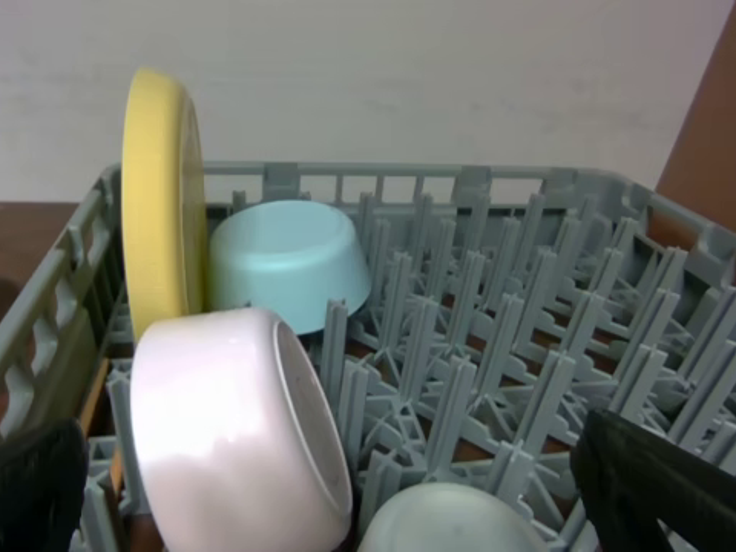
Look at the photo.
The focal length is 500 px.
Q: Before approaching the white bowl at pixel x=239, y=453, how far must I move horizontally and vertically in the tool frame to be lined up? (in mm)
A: left by 26 millimeters; down by 44 millimeters
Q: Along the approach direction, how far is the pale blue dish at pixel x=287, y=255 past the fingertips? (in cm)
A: 20.7 centimeters
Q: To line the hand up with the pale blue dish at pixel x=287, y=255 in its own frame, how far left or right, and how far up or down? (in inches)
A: left by 0.9 inches; down by 1.7 inches
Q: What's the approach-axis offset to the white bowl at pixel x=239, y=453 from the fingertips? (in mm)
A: 46 millimeters
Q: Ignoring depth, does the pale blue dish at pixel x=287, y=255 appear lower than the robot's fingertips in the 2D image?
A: no
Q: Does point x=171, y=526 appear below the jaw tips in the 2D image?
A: yes
